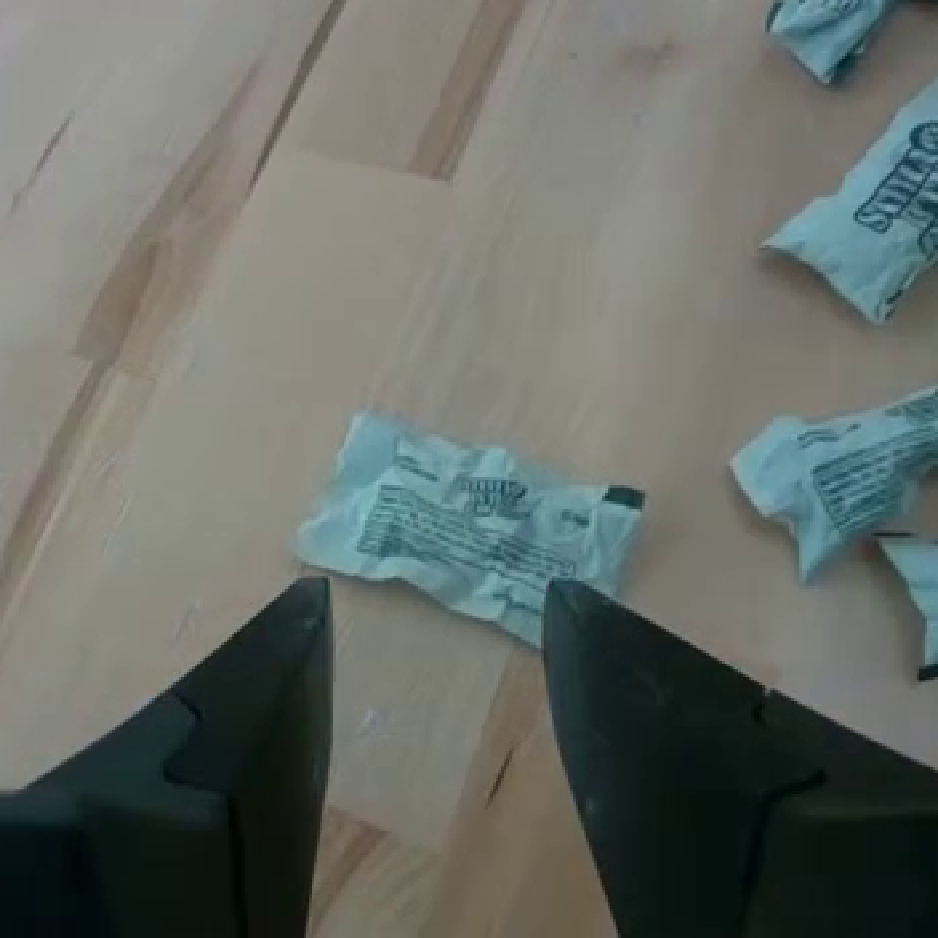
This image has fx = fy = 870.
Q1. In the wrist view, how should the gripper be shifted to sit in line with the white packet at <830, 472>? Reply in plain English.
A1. 0.067m right and 0.006m up to line up with the white packet at <830, 472>.

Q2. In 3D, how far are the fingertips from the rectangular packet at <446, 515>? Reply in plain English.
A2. It's 0.052m.

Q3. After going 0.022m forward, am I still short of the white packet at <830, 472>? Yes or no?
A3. yes

